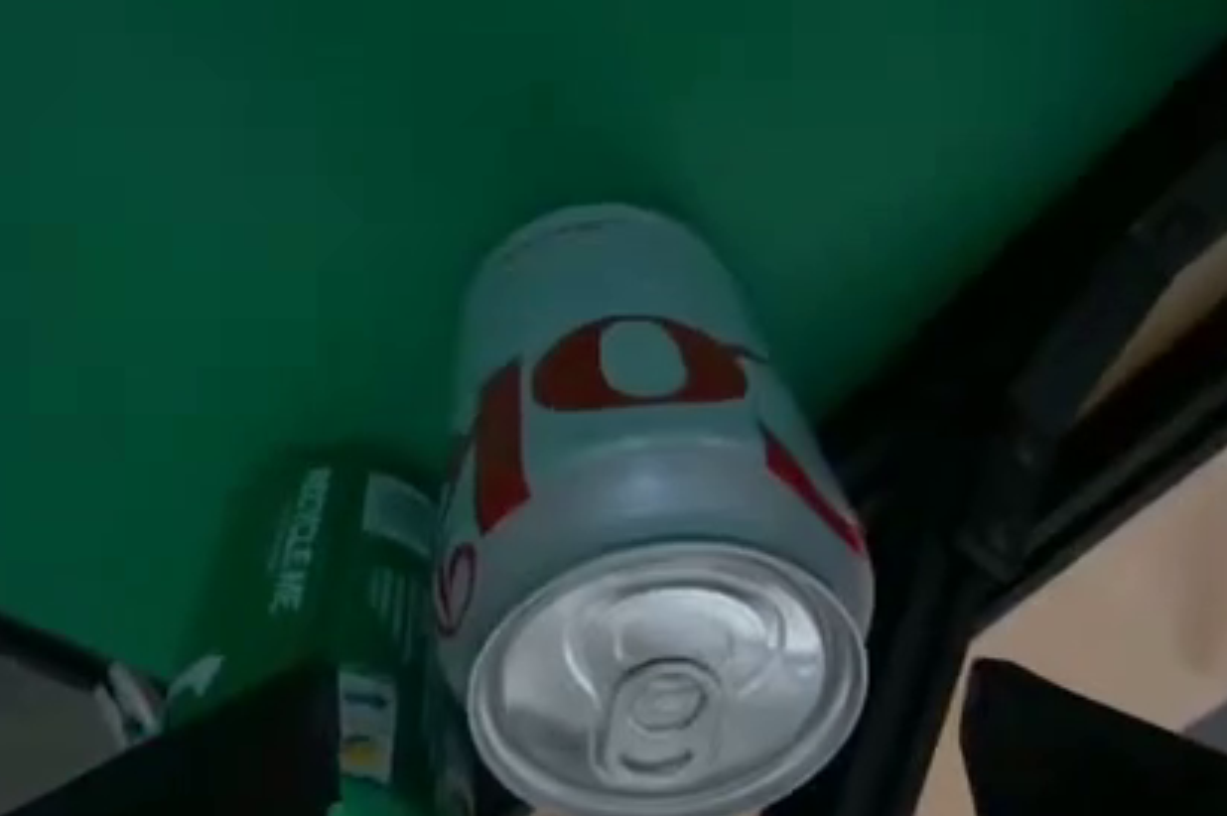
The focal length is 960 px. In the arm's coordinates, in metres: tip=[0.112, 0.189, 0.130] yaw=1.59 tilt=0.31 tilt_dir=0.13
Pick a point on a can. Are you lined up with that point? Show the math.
Can: pixel (650, 552)
Spot straight below the gripper: (636, 563)
Gap right in the picture ≈ 0.002 m
Gap up in the picture ≈ 0.002 m
Picture right, in the arm's axes = (cos(yaw), sin(yaw)) = (cos(1.59), sin(1.59)) = (-0.019, 1.000)
Picture up, in the arm's axes = (-sin(yaw), cos(yaw)) = (-1.000, -0.019)
Move = gap right · picture right + gap up · picture up = 0.002 · (-0.019, 1.000) + 0.002 · (-1.000, -0.019) = (-0.002, 0.002) m
Goal = tip + move = (0.112, 0.189) + (-0.002, 0.002) = (0.110, 0.191) m
Distance to move = √((-0.002)² + 0.002²) = 0.003 m
Lined up (within 0.02 m)? 0.003 < 0.02, so yes
